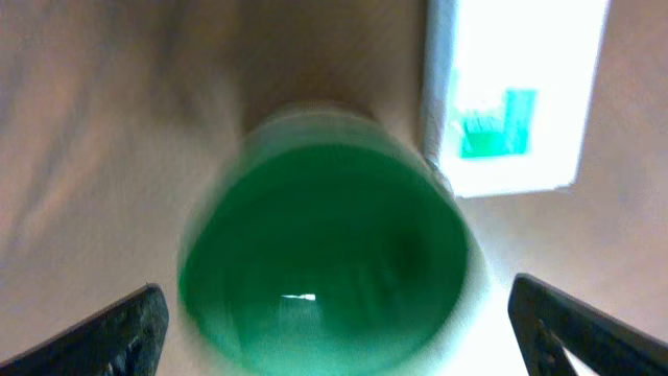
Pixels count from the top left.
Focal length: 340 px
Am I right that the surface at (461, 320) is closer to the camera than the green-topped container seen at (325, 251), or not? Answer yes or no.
no

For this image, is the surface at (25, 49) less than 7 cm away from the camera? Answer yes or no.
no

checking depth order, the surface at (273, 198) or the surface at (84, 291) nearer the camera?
the surface at (273, 198)

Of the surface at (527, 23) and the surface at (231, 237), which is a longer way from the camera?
the surface at (527, 23)

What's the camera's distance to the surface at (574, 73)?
14.1 cm

